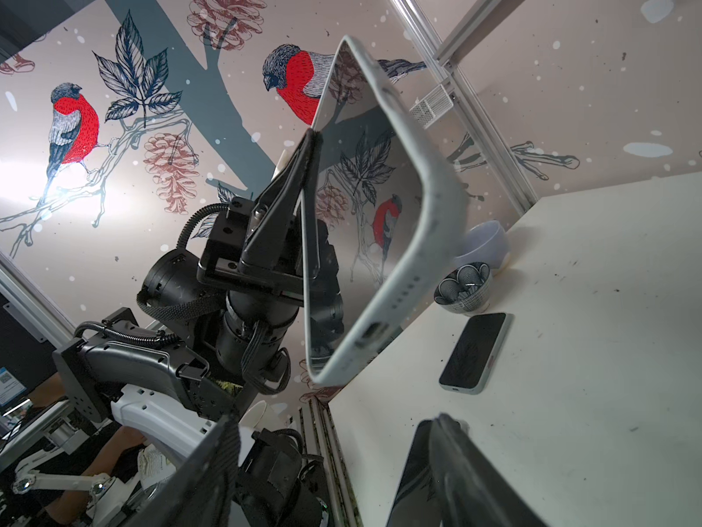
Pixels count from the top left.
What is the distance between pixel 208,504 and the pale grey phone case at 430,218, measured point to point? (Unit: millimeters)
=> My estimate is 83 millimeters.
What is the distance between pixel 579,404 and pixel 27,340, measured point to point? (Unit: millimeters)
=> My estimate is 1063 millimeters.
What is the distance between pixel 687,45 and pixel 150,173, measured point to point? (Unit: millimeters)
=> My estimate is 927 millimeters.
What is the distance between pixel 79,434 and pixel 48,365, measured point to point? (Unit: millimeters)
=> My estimate is 174 millimeters.
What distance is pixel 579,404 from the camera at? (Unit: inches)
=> Roughly 13.2 inches.
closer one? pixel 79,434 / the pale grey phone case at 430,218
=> Should be the pale grey phone case at 430,218.
